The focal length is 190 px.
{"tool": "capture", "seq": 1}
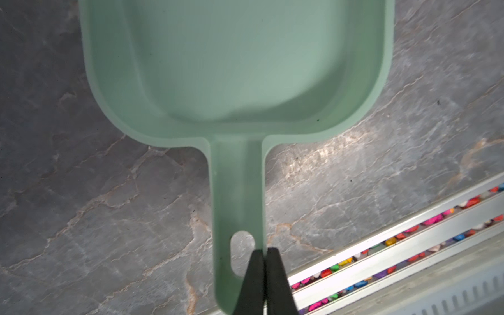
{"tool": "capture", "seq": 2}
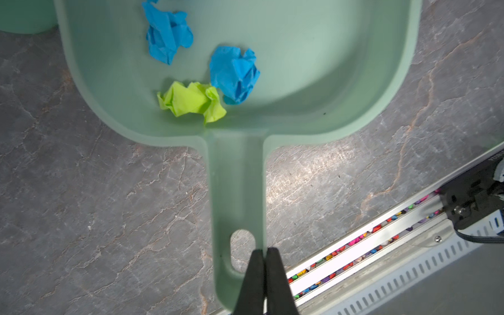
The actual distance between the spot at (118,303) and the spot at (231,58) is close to 35.4 centimetres.
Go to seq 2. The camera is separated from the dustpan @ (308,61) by 10.8 centimetres.
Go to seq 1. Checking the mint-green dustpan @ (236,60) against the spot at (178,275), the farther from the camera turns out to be the spot at (178,275).
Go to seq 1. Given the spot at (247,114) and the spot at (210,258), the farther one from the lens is the spot at (210,258).
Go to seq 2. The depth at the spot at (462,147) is 24.8 centimetres.
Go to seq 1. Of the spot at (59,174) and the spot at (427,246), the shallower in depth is the spot at (59,174).
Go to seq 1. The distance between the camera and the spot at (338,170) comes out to 15.2 centimetres.
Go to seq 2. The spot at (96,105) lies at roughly 8.8 centimetres from the camera.
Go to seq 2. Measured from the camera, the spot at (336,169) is 25.0 centimetres away.
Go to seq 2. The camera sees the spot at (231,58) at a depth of 10.6 centimetres.
